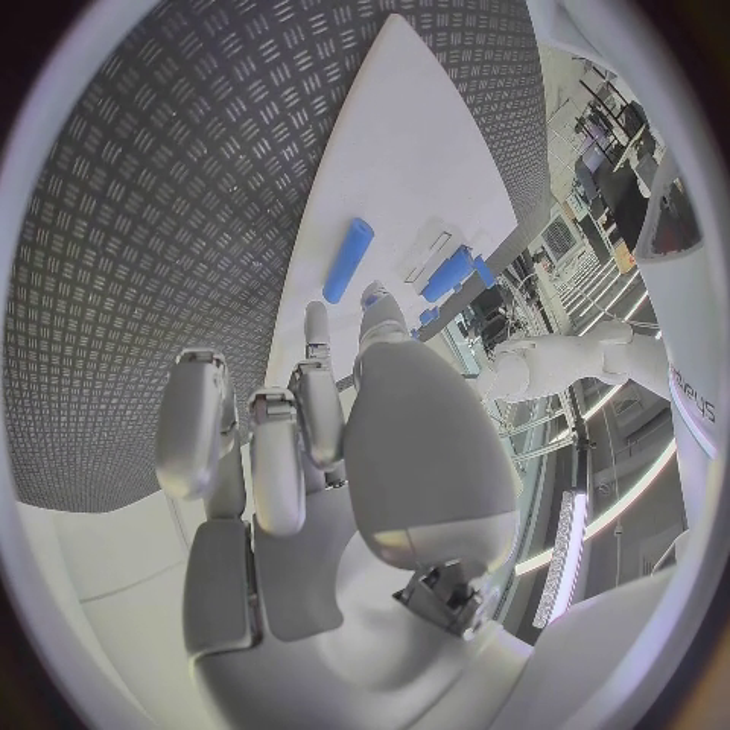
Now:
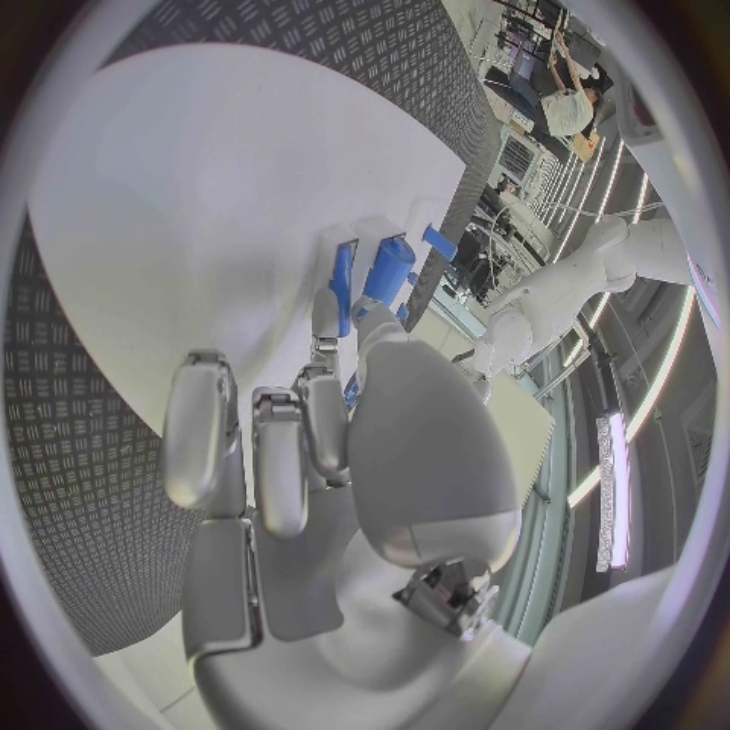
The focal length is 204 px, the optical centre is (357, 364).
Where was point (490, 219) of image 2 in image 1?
[519, 279]
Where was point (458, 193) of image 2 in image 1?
[505, 242]
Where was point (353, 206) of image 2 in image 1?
[452, 212]
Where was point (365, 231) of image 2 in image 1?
[453, 232]
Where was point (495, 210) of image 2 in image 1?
[526, 273]
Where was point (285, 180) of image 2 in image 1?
[439, 175]
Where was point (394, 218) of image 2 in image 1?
[465, 233]
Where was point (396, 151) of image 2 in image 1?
[485, 193]
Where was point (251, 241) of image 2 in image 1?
[411, 194]
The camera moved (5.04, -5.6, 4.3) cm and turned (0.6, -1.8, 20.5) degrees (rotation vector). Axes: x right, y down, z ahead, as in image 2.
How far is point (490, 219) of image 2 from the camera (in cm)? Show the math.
Match in image 1: (519, 279)
Lens distortion: too large to triangulate
Depth by eye ≈ 58.5 cm
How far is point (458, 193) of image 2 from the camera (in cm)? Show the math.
Match in image 1: (505, 242)
Lens distortion: too large to triangulate
Depth by eye ≈ 27.8 cm
